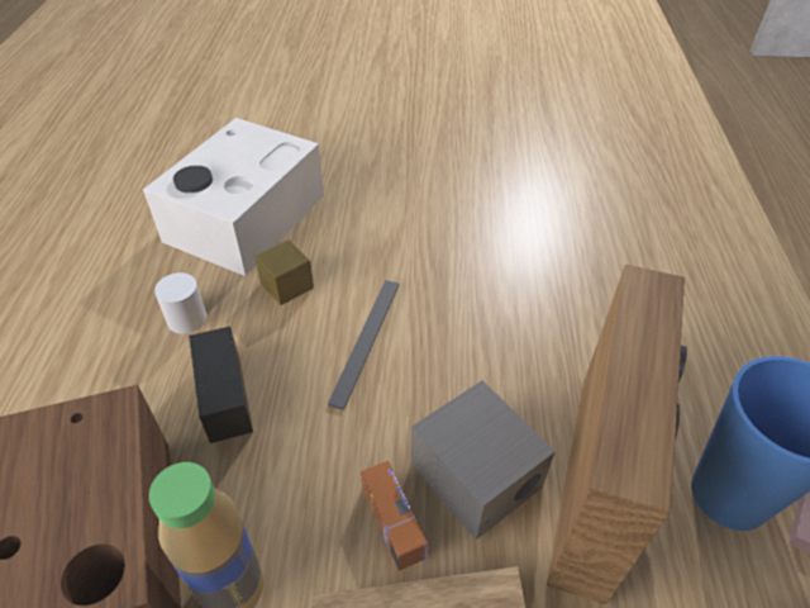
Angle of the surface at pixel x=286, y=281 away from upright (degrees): 0
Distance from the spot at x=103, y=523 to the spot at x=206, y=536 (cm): 7.8
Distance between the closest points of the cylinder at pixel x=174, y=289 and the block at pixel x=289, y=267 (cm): 5.7
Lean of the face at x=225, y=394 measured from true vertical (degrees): 90
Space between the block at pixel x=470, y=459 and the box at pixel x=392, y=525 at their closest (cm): 2.0
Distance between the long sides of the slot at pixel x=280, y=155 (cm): 2.5
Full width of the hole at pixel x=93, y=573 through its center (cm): 3.3
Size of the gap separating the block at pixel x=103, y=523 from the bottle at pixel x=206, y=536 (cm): 1.1
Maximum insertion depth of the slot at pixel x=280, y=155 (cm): 0.3
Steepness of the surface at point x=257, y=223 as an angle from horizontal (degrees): 90
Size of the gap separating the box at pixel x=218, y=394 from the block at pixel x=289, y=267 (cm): 6.3
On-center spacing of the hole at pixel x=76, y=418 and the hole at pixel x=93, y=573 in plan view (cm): 10.8
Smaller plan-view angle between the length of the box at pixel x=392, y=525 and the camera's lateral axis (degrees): 66
